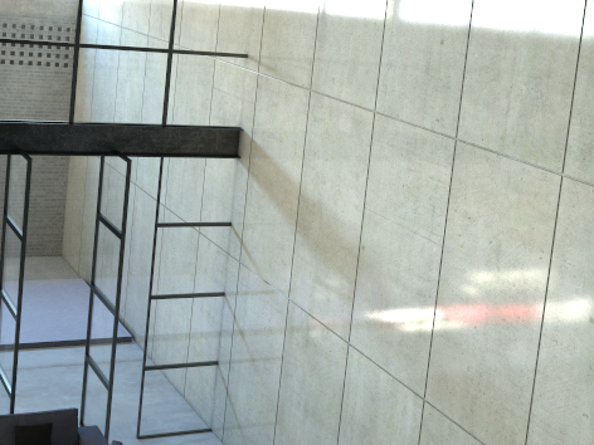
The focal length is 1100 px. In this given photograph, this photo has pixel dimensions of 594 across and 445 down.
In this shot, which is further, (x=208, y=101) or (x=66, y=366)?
(x=66, y=366)

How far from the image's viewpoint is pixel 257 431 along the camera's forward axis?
1287 cm

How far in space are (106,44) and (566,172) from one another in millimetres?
6277

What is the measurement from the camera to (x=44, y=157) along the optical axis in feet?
67.0

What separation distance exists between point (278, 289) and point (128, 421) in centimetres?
318

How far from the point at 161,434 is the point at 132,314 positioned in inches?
138

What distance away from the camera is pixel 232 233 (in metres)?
13.5

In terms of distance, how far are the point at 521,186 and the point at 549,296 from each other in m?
0.86

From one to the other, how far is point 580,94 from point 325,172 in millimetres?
3993

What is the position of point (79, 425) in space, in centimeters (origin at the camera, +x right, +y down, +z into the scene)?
(-264, 246, 1396)

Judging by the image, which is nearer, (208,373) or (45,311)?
(208,373)

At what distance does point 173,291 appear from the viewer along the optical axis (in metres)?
13.5

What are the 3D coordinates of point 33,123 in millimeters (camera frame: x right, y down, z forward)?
(-2863, -1085, 12119)

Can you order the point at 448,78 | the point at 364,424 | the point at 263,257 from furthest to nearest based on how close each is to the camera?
the point at 263,257, the point at 364,424, the point at 448,78

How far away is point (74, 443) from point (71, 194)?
29.0 feet

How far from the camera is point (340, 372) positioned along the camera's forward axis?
1104 cm

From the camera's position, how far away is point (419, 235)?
9667 millimetres

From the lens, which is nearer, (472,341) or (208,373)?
(472,341)

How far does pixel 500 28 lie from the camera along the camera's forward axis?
8.53 metres

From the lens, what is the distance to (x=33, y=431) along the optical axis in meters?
12.0

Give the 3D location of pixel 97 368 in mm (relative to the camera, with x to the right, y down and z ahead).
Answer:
(-2330, 1698, 13316)

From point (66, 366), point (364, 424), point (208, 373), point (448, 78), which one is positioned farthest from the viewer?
point (66, 366)

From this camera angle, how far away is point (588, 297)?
7.69 meters
